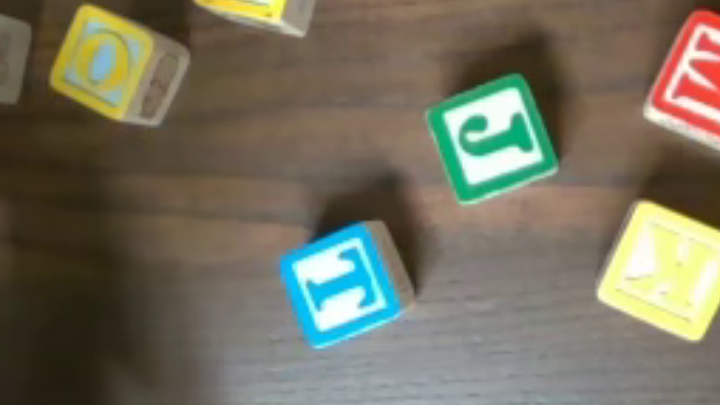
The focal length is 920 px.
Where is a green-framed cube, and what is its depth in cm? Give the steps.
Pixel: (486, 126)
Edge pixels: (443, 159), (543, 119)
Size in the image = √((543 − 443)² + (159 − 119)²) = 108 px
True size ≈ 3.0 cm
Depth = focal length × true size / size in the image = 920 × 3.0 / 108 = 25.6 cm
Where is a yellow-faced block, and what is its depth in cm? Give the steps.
Pixel: (676, 256)
Edge pixels: (646, 322), (691, 221)
Size in the image = √((691 − 646)² + (322 − 221)²) = 111 px
True size ≈ 3.0 cm
Depth = focal length × true size / size in the image = 920 × 3.0 / 111 = 24.9 cm
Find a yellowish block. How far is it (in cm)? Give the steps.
Pixel: (120, 63)
Edge pixels: (63, 43), (174, 94)
Size in the image = √((174 − 63)² + (94 − 43)²) = 122 px
True size ≈ 3.9 cm
Depth = focal length × true size / size in the image = 920 × 3.9 / 122 = 29.4 cm
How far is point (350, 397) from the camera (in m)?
0.307
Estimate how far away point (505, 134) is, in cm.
26.2
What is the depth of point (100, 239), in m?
0.331
